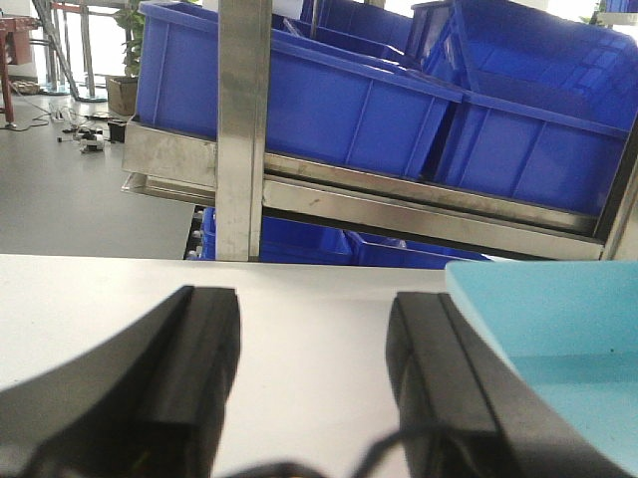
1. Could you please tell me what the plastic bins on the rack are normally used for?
Storing and carrying items.
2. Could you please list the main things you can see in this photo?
I can see a white tabletop, blue plastic bins, a metal rack, a light teal item at the right, and dark gripper fingers.
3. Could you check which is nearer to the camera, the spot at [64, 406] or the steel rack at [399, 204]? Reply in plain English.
In this photo, of the spot at [64, 406] and the steel rack at [399, 204], the one closer to the camera is the spot at [64, 406].
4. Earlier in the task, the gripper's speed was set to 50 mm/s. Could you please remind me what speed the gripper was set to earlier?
The gripper's speed was set to 50 mm/s.
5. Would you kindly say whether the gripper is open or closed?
It is open.
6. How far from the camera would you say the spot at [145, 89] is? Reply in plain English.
The camera sees the spot at [145, 89] at a depth of 26.2 inches.
